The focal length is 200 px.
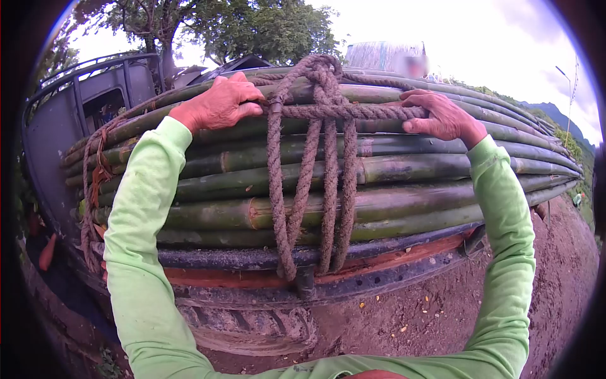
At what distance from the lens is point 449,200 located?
1.001ft

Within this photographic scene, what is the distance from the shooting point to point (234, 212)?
1.026ft

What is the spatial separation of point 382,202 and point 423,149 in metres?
0.14

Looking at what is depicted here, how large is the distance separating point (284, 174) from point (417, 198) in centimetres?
23.2

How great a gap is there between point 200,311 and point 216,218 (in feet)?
1.77

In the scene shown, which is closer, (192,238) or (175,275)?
(192,238)

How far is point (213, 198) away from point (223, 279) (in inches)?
12.65

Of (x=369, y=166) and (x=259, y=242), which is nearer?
(x=369, y=166)

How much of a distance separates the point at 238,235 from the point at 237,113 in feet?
0.74

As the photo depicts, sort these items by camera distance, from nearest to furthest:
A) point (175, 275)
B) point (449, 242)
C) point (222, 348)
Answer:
point (175, 275)
point (449, 242)
point (222, 348)

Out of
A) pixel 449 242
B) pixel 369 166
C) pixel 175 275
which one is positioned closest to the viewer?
pixel 369 166

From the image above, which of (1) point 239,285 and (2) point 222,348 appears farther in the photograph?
(2) point 222,348

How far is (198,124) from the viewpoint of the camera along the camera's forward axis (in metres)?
0.23

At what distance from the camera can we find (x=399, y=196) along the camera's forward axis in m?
0.30

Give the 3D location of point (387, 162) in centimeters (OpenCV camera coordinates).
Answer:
(12.7, -4.5, 29.4)

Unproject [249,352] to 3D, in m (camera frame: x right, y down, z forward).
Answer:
(-0.405, 1.113, 0.939)

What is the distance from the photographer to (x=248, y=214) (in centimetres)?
31.1

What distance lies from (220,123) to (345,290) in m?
0.54

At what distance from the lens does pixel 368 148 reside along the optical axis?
32.7 cm

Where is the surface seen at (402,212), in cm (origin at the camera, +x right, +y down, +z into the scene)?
(16.2, 3.8, 30.6)

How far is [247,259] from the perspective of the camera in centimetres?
35.2

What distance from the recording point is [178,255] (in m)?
0.35

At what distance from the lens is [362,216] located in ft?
1.01
